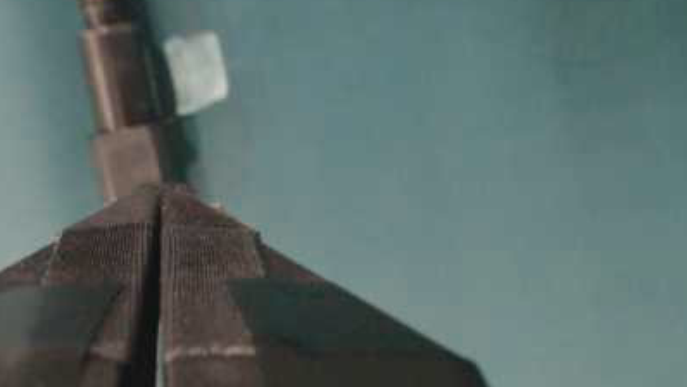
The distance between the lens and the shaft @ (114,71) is 24 cm.
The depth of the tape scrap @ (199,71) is 25 cm.
